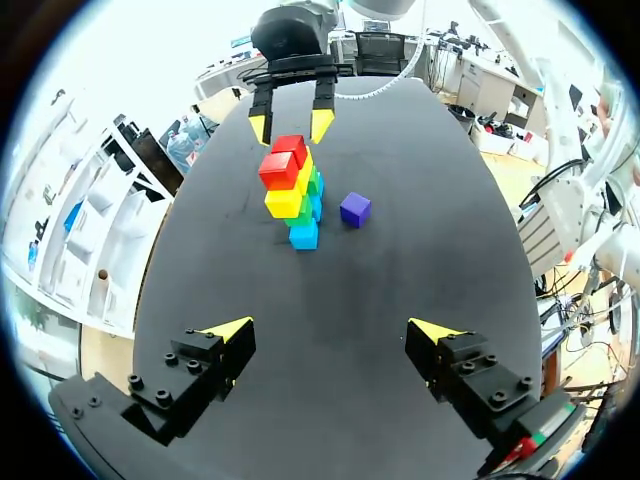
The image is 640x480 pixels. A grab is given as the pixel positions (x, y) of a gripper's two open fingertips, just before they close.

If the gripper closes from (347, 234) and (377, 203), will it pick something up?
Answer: Yes

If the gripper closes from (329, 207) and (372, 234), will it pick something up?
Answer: No

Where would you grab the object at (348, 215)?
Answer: [[345, 194], [367, 236]]

